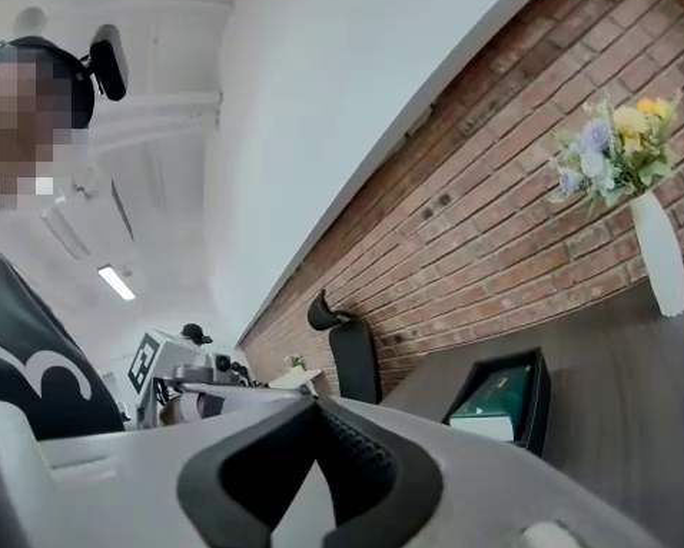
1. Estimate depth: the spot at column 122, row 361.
I'd say 2.17 m.
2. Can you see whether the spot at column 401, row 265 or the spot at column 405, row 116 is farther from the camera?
It would be the spot at column 401, row 265.
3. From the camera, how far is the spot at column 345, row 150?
I'd say 0.65 m.
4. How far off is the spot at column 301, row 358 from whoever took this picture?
It's roughly 1.71 m from the lens.
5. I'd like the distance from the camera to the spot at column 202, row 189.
Approximately 1.96 m.
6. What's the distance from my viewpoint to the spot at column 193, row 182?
It's 1.82 m away.
